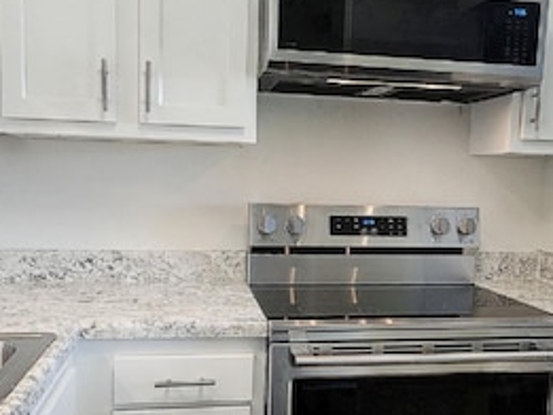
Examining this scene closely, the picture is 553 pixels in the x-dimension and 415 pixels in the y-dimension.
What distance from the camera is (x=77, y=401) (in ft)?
5.68

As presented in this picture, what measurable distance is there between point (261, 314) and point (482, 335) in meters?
0.59

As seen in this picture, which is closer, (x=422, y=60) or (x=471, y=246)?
(x=422, y=60)

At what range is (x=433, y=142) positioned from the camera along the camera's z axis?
2.56 m

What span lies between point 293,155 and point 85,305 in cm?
89

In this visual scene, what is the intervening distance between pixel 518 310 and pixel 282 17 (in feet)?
3.44

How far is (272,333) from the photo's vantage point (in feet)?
5.86

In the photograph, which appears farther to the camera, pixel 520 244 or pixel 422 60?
pixel 520 244

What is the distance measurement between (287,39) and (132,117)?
0.49 m

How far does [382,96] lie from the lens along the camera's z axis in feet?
8.10

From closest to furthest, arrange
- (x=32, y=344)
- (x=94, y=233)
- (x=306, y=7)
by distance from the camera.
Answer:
1. (x=32, y=344)
2. (x=306, y=7)
3. (x=94, y=233)

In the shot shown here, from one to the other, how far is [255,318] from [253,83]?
71cm

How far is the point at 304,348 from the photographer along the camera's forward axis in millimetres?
1781

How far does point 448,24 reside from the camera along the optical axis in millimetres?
2055

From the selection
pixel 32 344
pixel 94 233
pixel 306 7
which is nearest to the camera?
pixel 32 344

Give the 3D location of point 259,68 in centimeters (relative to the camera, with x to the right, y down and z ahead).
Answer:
(-4, -39, 213)

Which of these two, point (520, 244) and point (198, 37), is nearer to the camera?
point (198, 37)

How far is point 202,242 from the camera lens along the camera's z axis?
243 cm

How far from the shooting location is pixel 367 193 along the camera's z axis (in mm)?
2523

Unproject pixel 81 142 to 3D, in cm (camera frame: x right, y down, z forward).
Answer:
(-62, -20, 238)

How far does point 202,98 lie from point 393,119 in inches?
29.3

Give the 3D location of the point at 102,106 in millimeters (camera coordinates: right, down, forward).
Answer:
(-482, -272, 2084)

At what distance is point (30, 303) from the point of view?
1953 mm
